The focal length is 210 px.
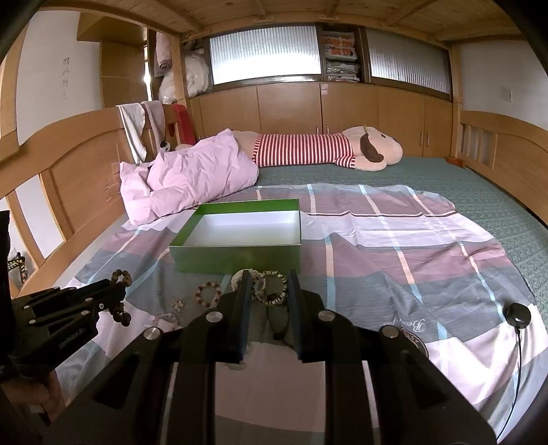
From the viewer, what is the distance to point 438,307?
268 millimetres

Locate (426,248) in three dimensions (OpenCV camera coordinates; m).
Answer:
(0.380, 0.061, 0.410)

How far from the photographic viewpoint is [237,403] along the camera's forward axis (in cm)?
19.9

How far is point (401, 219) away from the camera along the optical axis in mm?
532

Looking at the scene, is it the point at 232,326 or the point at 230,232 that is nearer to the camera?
the point at 232,326

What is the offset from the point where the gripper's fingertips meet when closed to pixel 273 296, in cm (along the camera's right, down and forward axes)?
(0.3, 8.9, 21.2)

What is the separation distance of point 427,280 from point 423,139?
1281 millimetres

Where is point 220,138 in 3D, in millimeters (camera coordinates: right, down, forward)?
(-223, -372, 856)

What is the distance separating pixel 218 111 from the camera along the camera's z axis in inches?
46.43

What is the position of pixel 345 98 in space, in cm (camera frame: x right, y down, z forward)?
(45.5, -76.2, 106.7)

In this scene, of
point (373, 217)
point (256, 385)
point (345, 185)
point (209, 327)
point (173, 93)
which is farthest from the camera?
point (173, 93)

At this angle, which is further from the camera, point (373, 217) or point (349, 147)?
point (349, 147)

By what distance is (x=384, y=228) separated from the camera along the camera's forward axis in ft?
1.664

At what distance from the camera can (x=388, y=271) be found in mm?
375

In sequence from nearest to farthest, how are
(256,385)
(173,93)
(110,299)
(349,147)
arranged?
(110,299) → (256,385) → (349,147) → (173,93)

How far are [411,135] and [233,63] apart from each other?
4.189 ft

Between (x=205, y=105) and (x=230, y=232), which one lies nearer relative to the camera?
(x=230, y=232)

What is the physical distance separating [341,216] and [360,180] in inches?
14.01

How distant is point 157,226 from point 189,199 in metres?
0.147

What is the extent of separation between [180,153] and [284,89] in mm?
755

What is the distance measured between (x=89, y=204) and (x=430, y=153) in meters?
1.925

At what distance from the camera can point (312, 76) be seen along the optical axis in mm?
1085

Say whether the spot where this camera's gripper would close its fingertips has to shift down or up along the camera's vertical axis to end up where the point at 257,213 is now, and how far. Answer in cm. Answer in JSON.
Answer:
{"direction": "up", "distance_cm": 6.1}

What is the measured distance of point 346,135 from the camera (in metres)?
1.025

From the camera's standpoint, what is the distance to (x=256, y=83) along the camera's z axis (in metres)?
1.131

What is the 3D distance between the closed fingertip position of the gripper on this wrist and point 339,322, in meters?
0.064

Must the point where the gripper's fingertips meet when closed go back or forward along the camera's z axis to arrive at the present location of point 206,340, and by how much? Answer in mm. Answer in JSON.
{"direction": "back", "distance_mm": 67}
